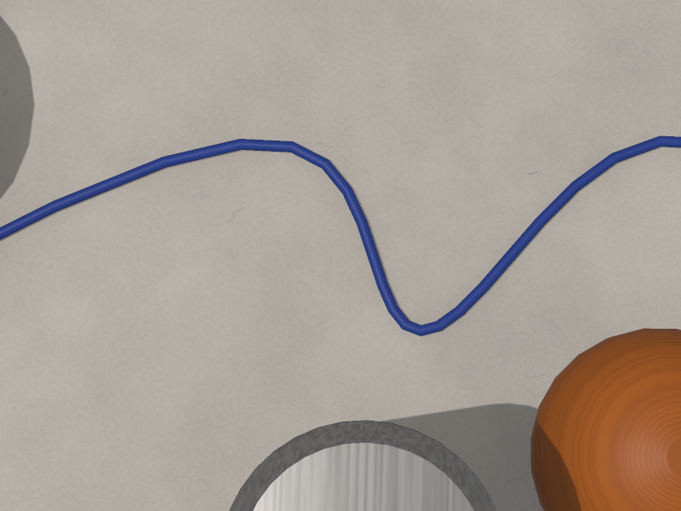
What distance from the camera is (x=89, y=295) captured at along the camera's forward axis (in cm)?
40.1

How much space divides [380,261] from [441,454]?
0.139 metres

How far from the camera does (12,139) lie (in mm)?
406

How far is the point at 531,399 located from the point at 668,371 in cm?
6.0

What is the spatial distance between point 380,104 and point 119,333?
97 millimetres

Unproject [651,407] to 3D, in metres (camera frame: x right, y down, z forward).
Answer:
(0.073, 0.036, 0.340)

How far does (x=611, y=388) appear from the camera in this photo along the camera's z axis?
346 mm

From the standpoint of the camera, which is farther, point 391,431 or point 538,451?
point 538,451

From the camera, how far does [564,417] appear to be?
35.1 cm

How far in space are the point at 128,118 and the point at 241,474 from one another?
0.342 ft

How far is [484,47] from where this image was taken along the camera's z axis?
409 mm

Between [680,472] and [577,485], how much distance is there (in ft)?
0.081

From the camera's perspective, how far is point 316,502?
0.261 metres

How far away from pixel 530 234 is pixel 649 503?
9.1 cm

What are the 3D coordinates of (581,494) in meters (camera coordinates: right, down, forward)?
(0.057, 0.057, 0.345)

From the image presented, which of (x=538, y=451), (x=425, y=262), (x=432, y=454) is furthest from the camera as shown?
(x=425, y=262)

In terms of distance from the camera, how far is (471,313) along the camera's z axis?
400 mm

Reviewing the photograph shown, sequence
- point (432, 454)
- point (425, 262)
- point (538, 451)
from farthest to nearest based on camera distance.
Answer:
point (425, 262), point (538, 451), point (432, 454)

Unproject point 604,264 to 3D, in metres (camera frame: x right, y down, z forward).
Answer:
(0.073, 0.002, 0.402)

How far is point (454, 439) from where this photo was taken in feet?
1.298

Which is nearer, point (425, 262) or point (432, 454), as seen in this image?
point (432, 454)

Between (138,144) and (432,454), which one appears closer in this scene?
(432,454)

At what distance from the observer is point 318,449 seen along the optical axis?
26.3 centimetres
